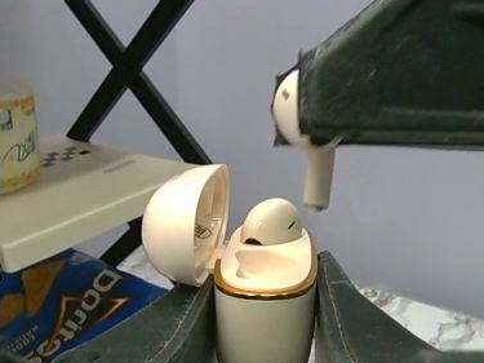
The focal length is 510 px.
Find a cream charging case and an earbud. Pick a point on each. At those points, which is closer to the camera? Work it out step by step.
Cream charging case: pixel (263, 284), depth ≈ 10.4 cm
Earbud: pixel (271, 224), depth ≈ 12.9 cm
Comparison: 10.4 < 12.9
Closer to the camera: cream charging case
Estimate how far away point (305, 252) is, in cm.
12.3
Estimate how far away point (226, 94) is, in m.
0.84
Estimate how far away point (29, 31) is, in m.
0.63
